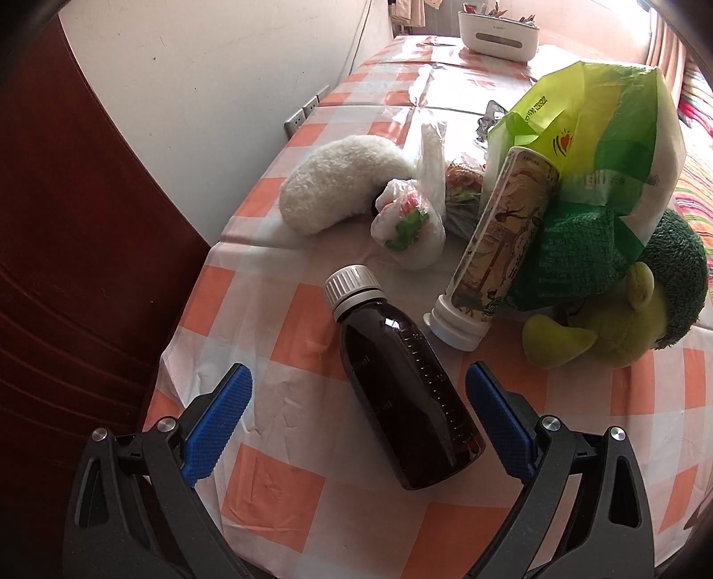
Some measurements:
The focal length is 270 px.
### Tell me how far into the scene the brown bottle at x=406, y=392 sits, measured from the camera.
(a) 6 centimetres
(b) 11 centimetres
b

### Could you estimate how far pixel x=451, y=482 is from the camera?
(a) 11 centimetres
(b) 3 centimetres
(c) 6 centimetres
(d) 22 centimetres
a

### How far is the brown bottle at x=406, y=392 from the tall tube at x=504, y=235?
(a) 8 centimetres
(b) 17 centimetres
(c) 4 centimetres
a

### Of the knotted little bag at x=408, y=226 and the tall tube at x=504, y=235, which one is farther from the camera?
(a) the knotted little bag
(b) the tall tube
a

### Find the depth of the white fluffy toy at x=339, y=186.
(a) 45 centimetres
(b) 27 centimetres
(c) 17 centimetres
c

